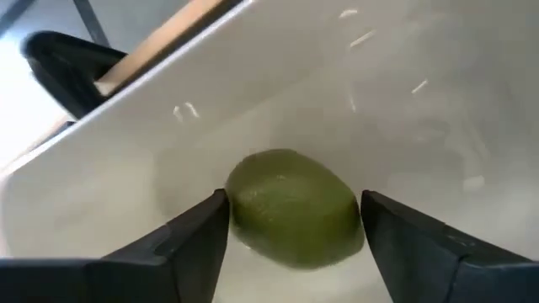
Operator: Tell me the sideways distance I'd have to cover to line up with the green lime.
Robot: 0.2 cm left
